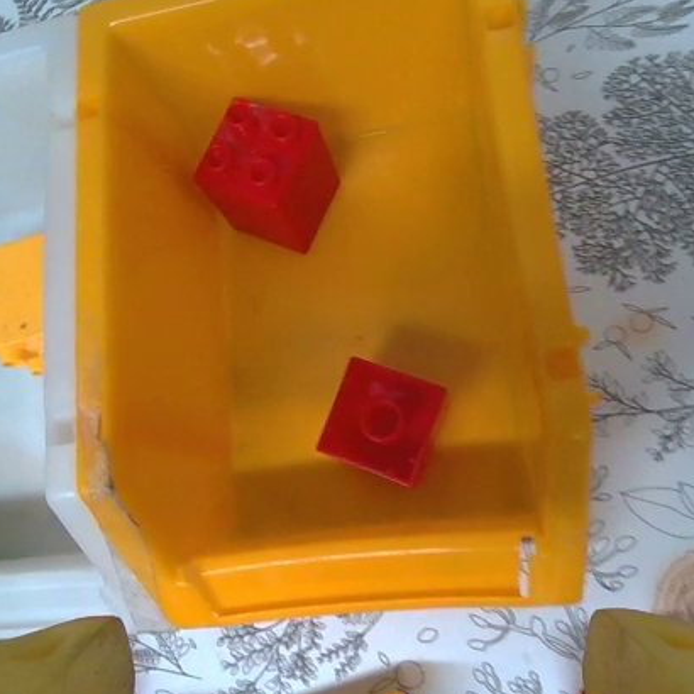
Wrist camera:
To slide the orange bin at (219, 337) toward the centre of the photo, which side of it should you push on, left or right?

Left.

To set a cup down right next to the orange bin at (219, 337), which side of the image should it go on, right or left?

Left.

